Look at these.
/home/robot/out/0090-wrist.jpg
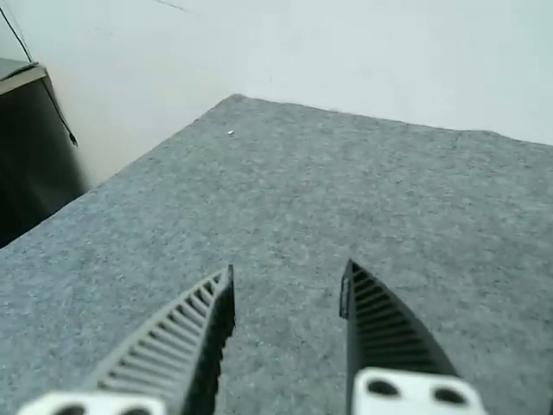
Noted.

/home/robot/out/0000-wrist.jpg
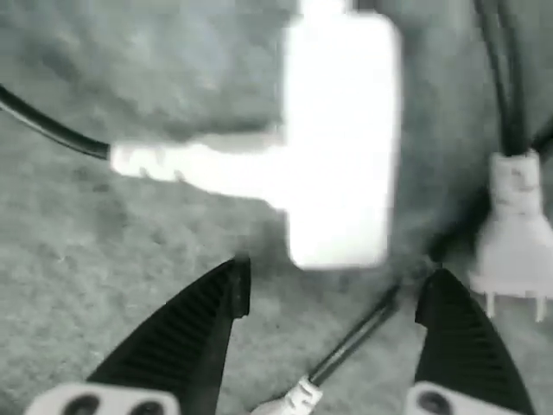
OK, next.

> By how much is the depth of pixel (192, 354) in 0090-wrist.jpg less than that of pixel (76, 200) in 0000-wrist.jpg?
2.6 cm
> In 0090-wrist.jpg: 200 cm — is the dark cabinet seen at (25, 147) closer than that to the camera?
Yes
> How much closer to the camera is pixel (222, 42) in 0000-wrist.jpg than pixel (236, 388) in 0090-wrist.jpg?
15.7 cm
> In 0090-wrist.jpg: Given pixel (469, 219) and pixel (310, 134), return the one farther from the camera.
Pixel (310, 134)
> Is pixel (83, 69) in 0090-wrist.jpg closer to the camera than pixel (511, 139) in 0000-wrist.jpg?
No
